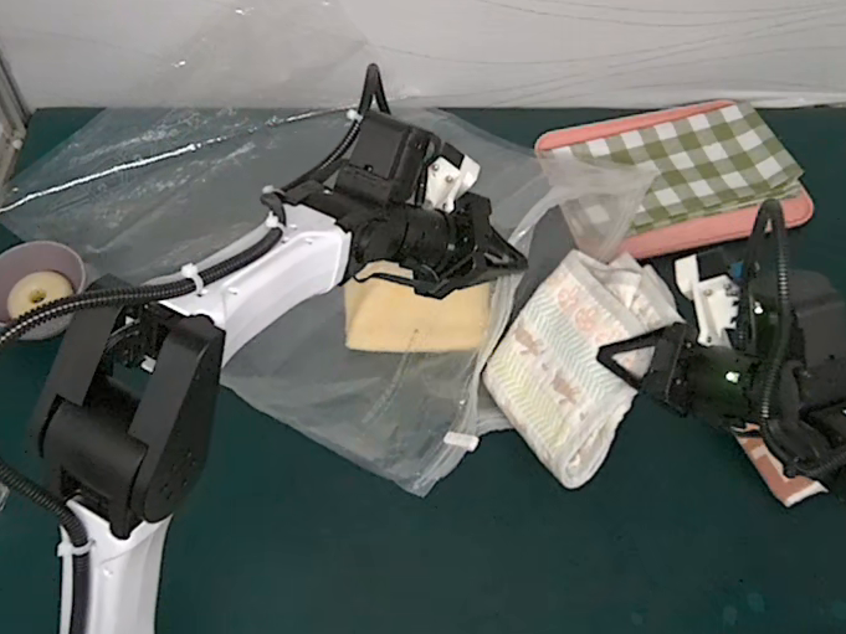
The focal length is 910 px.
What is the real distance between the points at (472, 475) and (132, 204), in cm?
58.0
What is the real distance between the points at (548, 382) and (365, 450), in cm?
18.6
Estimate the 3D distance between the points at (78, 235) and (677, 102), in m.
0.807
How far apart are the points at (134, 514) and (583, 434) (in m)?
0.425
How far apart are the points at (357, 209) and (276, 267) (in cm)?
11.3
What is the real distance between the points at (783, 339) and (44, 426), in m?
0.507
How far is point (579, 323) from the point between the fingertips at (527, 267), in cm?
7.4
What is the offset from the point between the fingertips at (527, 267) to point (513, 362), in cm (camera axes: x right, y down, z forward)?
-1.2, 9.8, 1.7
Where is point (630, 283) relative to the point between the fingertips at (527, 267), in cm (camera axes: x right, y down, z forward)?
9.3, 1.2, -3.7
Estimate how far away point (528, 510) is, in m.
0.901
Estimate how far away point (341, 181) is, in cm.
78.0
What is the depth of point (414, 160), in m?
0.793
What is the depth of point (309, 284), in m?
0.665
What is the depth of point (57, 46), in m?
1.178
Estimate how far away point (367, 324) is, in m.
1.017
